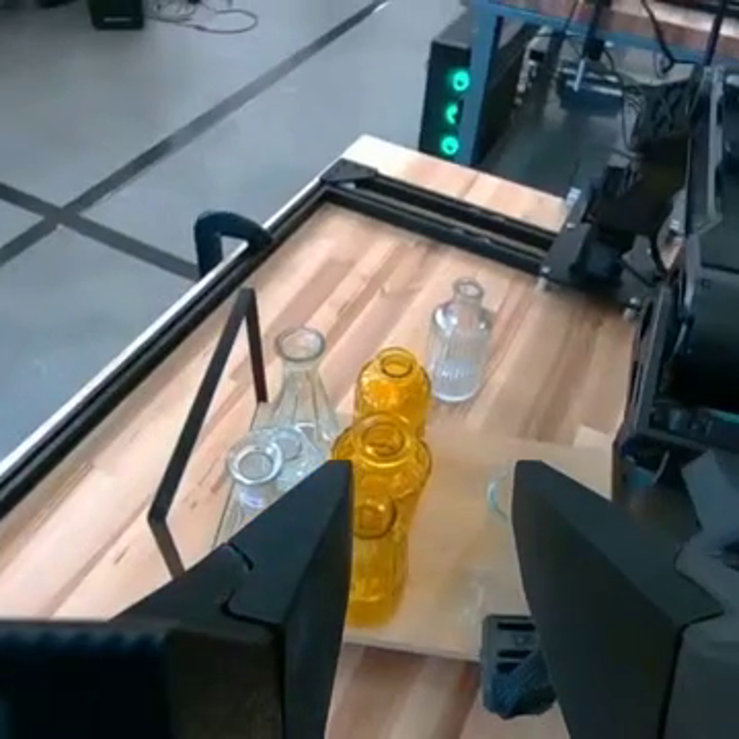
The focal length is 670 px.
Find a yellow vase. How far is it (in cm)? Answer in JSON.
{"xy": [393, 391], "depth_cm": 51.1}
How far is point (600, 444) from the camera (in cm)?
66.0
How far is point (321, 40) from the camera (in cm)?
336.8
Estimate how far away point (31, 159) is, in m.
2.439
